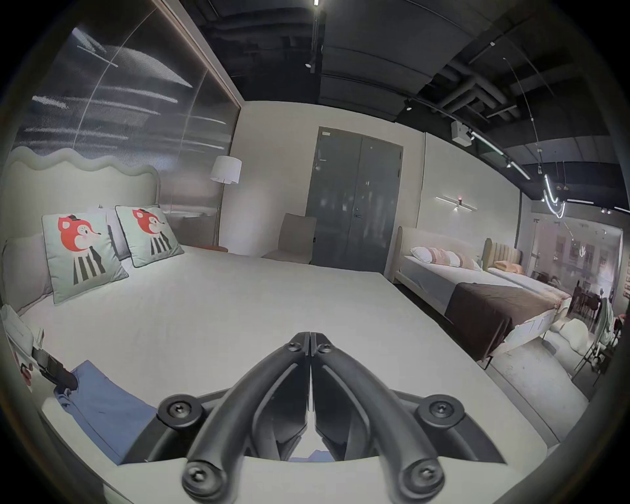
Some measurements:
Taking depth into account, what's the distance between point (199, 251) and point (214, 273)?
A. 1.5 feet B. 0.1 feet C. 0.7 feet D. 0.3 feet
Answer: A
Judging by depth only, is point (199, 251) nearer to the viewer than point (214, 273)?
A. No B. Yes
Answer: A
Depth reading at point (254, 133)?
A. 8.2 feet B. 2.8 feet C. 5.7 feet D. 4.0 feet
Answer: A
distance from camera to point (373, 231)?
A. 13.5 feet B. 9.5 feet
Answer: B
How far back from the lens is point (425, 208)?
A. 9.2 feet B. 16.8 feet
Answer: A
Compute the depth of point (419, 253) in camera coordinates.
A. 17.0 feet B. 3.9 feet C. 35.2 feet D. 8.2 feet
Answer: D
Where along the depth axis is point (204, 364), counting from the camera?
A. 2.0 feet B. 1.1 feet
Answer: B
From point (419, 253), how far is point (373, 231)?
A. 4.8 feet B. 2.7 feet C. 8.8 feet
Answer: B
